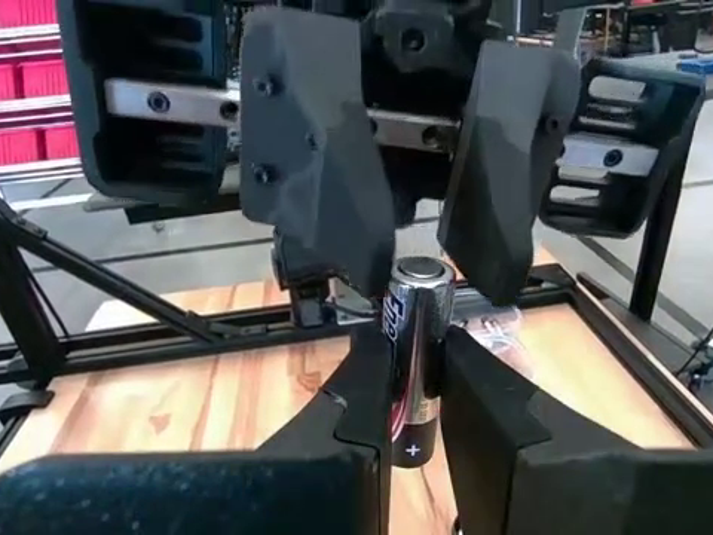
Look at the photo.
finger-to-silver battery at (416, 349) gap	0.3 inches
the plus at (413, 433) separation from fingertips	0.8 inches
